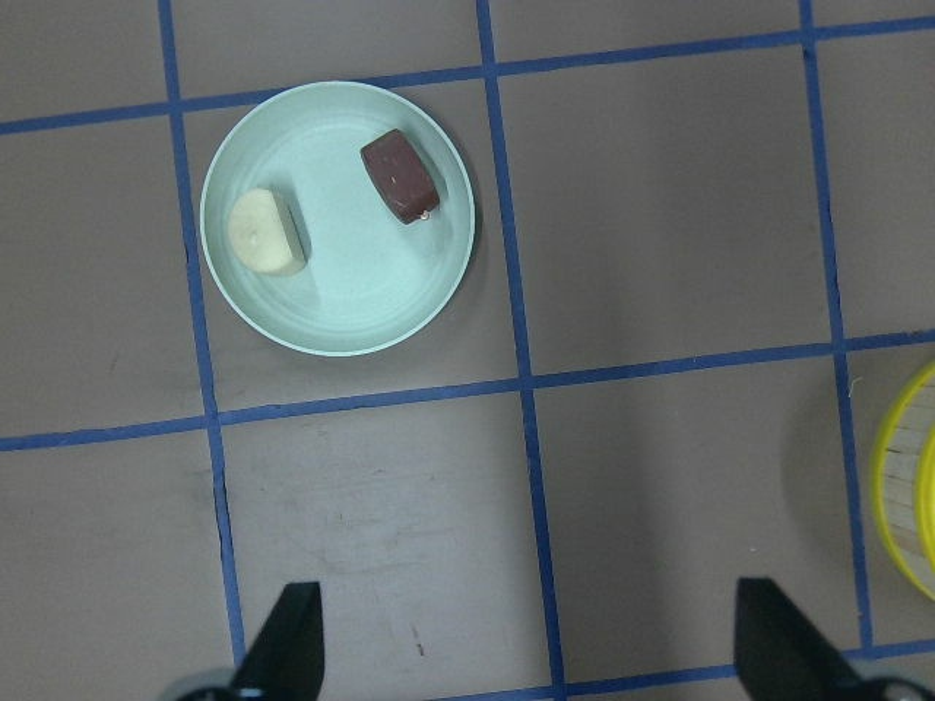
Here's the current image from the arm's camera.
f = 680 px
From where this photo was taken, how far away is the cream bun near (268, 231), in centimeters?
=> About 47.8 centimeters.
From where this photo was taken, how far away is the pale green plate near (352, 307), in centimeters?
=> About 51.4 centimeters.
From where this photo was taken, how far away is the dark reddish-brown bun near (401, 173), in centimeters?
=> About 47.1 centimeters.
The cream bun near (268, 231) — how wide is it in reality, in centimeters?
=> 4.6 centimeters, roughly.
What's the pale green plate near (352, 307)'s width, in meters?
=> Close to 0.199 meters.
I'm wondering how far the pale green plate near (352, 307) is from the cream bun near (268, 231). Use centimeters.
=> Straight line: 8.2 centimeters.
